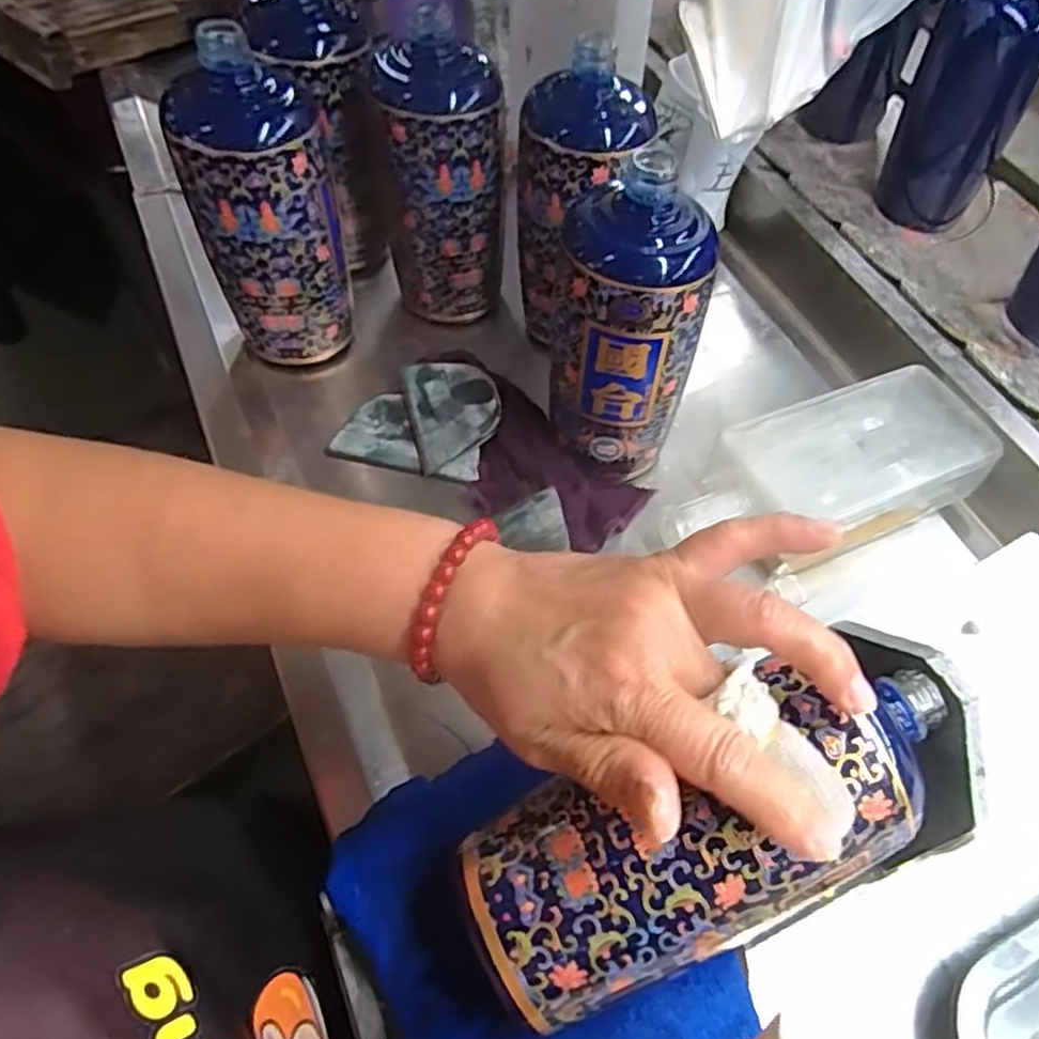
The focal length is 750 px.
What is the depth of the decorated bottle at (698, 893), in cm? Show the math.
Endpoints: (480, 953), (944, 697)
True span ~ 19.7 cm
Span in the image = sqrt((944 - 480)**2 + (953 - 697)**2) = 530 px
Depth = focal length * true span / span in the image = 750 * 19.7 / 530 = 27.9 cm
